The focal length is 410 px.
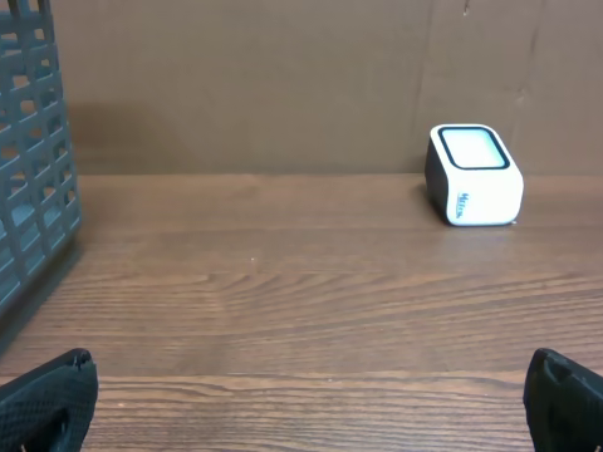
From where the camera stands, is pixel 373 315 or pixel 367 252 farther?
pixel 367 252

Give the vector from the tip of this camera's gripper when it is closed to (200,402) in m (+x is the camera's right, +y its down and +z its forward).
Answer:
(-0.069, 0.087, 0.184)

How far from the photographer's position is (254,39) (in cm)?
54.0

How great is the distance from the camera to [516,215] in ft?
1.66

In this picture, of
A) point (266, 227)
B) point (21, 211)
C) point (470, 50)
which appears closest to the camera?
point (21, 211)

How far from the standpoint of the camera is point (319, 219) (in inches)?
19.76

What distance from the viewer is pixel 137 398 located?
11.09 inches

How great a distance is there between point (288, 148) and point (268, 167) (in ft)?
0.14

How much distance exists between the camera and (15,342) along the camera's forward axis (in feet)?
1.07

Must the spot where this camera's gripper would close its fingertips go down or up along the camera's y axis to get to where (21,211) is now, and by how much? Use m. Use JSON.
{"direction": "up", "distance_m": 0.046}

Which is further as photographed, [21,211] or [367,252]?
[367,252]

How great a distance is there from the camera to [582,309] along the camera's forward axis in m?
0.36

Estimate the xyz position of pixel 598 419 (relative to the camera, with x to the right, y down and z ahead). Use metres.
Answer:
(0.050, 0.032, 0.067)

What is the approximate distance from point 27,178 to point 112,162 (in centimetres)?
32.0

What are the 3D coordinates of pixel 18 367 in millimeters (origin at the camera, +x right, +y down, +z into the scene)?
(-212, 106, 304)

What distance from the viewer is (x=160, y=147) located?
616 mm

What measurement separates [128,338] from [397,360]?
0.705ft

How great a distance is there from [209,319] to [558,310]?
306 mm

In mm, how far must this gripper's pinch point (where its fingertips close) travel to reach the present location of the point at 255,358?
230

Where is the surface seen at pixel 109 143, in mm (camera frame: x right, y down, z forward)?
(-288, -124, 614)

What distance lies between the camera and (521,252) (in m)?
0.43

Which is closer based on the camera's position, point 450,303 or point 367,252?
point 450,303

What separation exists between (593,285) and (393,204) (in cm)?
23.4

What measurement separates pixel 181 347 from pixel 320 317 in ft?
0.38

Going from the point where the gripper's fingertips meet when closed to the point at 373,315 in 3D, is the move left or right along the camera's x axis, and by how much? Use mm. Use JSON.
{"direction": "right", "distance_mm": 63}

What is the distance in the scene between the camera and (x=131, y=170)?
0.63 meters

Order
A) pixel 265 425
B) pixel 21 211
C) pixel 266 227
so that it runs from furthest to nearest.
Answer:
1. pixel 266 227
2. pixel 21 211
3. pixel 265 425
